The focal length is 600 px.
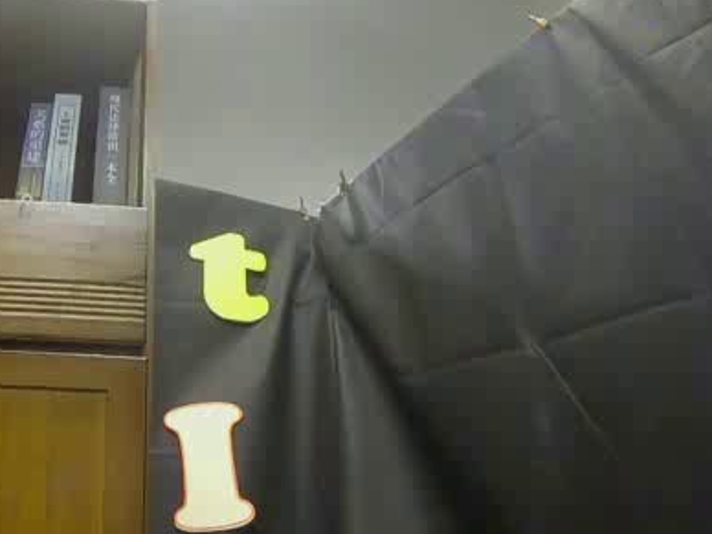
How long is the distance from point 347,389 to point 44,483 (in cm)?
96.1

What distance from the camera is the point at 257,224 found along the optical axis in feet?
5.40

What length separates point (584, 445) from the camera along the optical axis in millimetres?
780

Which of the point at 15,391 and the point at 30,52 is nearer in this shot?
the point at 15,391

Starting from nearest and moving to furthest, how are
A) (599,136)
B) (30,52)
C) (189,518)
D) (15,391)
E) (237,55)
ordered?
(15,391) < (30,52) < (599,136) < (189,518) < (237,55)

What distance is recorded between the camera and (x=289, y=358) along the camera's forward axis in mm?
1450

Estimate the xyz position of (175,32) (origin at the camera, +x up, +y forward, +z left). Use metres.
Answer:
(0.847, 1.653, 0.472)

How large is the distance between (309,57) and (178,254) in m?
0.88

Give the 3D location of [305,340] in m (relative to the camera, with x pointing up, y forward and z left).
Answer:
(-0.209, 1.479, 0.127)

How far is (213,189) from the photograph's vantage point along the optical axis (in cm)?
164.2

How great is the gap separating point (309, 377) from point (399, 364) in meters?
0.33

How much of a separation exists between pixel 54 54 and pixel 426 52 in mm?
1426

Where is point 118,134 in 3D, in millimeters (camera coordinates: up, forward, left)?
(206, 712, 290)

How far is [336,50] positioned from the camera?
182.5 centimetres

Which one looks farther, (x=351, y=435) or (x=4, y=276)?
(x=351, y=435)

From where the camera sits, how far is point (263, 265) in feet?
5.16

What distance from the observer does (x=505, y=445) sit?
0.90m

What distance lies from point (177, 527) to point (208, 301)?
24.49 inches

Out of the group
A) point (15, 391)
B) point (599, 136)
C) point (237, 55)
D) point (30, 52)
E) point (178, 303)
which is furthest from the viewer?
point (237, 55)

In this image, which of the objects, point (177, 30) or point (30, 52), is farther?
point (177, 30)

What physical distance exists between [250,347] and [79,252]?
965 millimetres

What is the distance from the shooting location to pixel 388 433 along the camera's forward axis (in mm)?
1166

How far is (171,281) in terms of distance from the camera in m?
1.40
